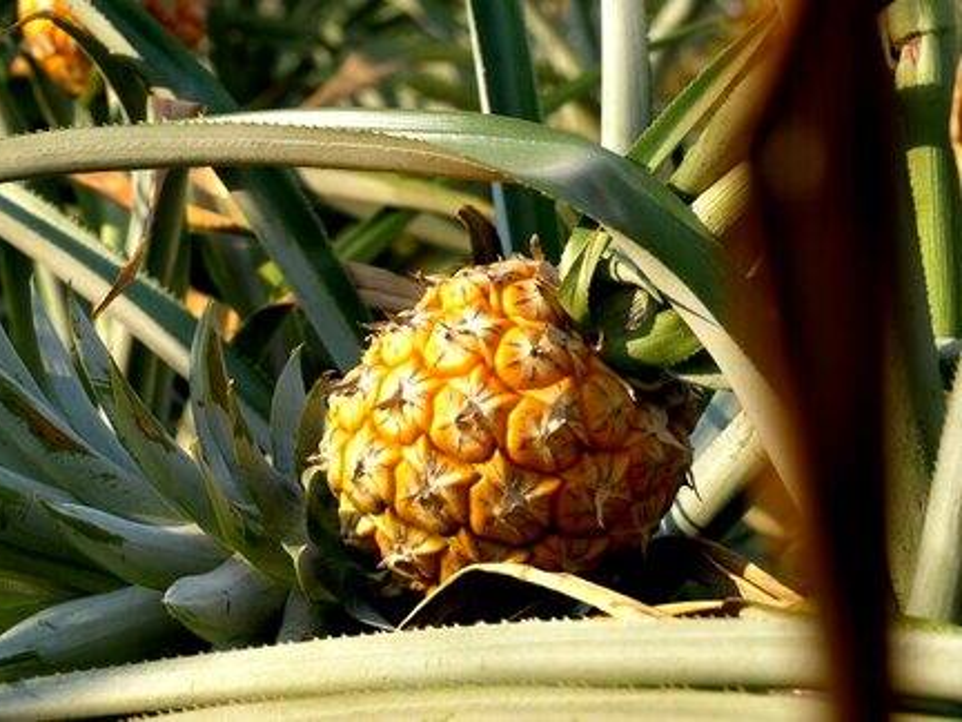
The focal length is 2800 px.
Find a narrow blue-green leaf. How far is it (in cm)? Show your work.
Pixel: (237, 464)
Edge pixels: (197, 326), (277, 578)
Apparent size = √((277 - 197)² + (578 - 326)²) = 264 px
Actual size ≈ 9.8 cm
Distance from the camera = focal length × actual size / apparent size = 2800 × 9.8 / 264 = 103.9 cm
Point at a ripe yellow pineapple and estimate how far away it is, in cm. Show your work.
Pixel: (495, 437)
Edge pixels: (326, 420), (686, 455)
Apparent size = √((686 - 326)² + (455 - 420)²) = 362 px
Actual size ≈ 12.5 cm
Distance from the camera = focal length × actual size / apparent size = 2800 × 12.5 / 362 = 96.7 cm
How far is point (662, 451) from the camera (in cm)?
95.8
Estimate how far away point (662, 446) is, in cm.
95.9
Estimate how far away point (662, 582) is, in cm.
100.1
